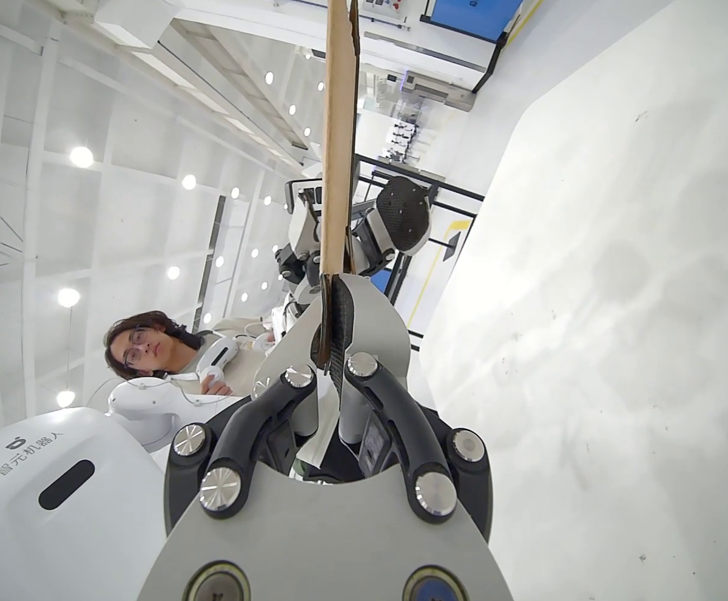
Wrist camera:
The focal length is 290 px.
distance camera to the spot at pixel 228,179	458.7 centimeters.
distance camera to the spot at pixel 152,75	289.7 centimeters.
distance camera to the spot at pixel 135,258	347.2 centimeters.
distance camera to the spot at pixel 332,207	11.8 centimeters.
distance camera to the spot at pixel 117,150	284.3 centimeters.
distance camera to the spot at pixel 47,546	23.8 centimeters.
